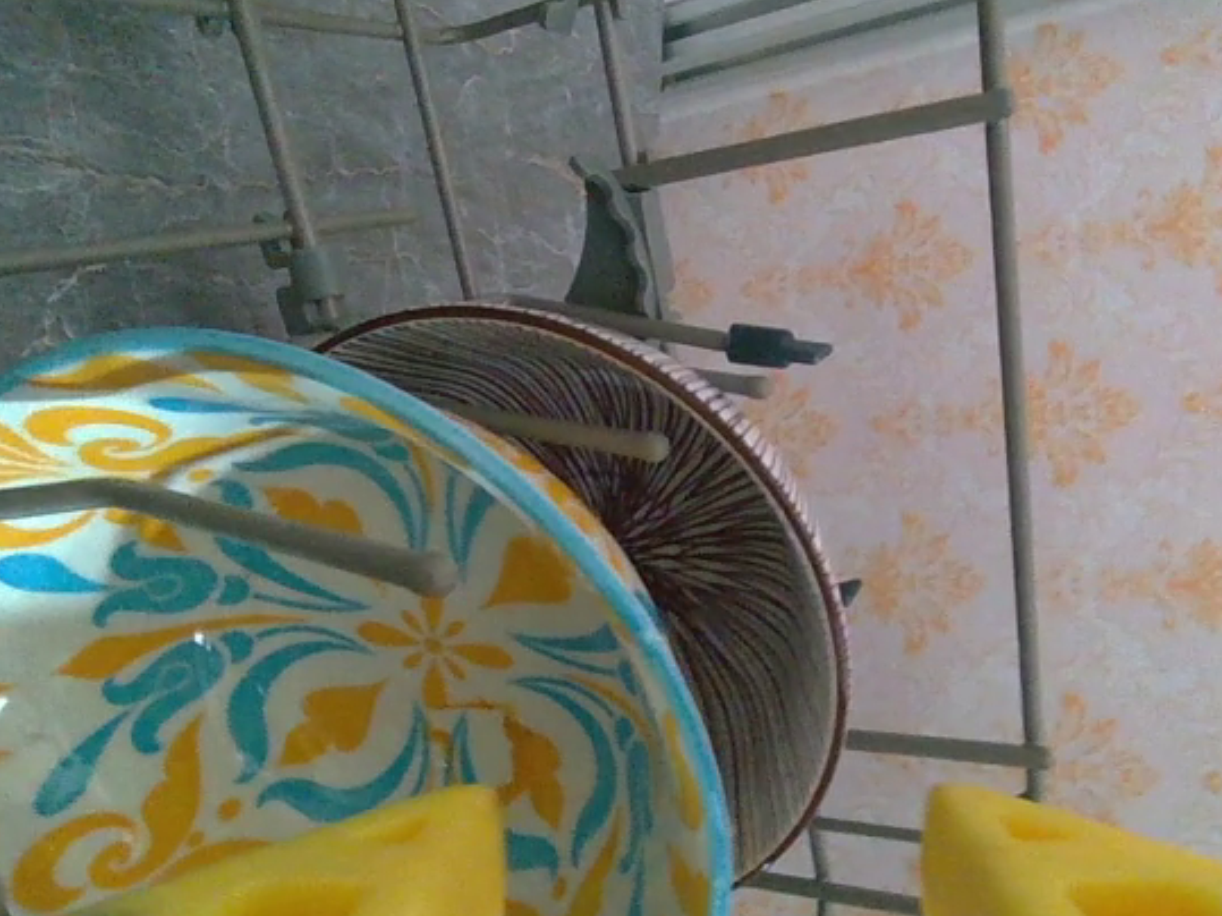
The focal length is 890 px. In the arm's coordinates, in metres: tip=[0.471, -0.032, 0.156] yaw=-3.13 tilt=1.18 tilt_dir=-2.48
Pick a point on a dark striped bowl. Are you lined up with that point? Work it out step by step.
Dark striped bowl: pixel (715, 556)
Where the gripper would land if lowered straight down: (109, 752)
Offset right in the picture: about 0.042 m
Offset up in the picture: about 0.032 m
Picture right, in the arm's axes = (cos(yaw), sin(yaw)) = (cos(-3.13), sin(-3.13)) = (-1.000, -0.012)
Picture up, in the arm's axes = (-sin(yaw), cos(yaw)) = (0.012, -1.000)
Move = offset right * picture right + offset up * picture up = 0.042 * (-1.000, -0.012) + 0.032 * (0.012, -1.000) = (-0.042, -0.033) m
New position = tip + move = (0.471, -0.032) + (-0.042, -0.033) = (0.429, -0.065) m
Distance to move = sqrt((-0.042)^2 + (-0.033)^2) = 0.053 m
Lined up (within 0.02 m)? 0.053 >= 0.02, so no
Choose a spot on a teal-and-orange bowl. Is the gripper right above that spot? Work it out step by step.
Teal-and-orange bowl: pixel (316, 638)
Where the gripper would land if lowered straight down: (109, 752)
Offset right in the picture: about 0.023 m
Offset up in the picture: about 0.018 m
Picture right, in the arm's axes = (cos(yaw), sin(yaw)) = (cos(-3.13), sin(-3.13)) = (-1.000, -0.012)
Picture up, in the arm's axes = (-sin(yaw), cos(yaw)) = (0.012, -1.000)
Move = offset right * picture right + offset up * picture up = 0.023 * (-1.000, -0.012) + 0.018 * (0.012, -1.000) = (-0.023, -0.018) m
New position = tip + move = (0.471, -0.032) + (-0.023, -0.018) = (0.448, -0.050) m
Distance to move = sqrt((-0.023)^2 + (-0.018)^2) = 0.029 m
Lined up (within 0.02 m)? 0.029 >= 0.02, so no
